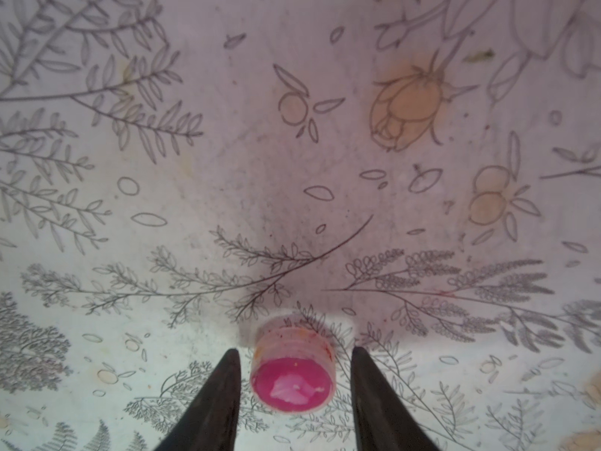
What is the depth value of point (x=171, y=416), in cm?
roughly 12.2cm
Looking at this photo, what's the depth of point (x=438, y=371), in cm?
roughly 10.2cm
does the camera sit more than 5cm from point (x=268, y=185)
yes
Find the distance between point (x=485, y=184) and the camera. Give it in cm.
roughly 7.7cm
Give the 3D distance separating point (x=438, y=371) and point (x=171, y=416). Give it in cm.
roughly 12.3cm
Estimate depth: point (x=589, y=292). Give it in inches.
roughly 3.5in
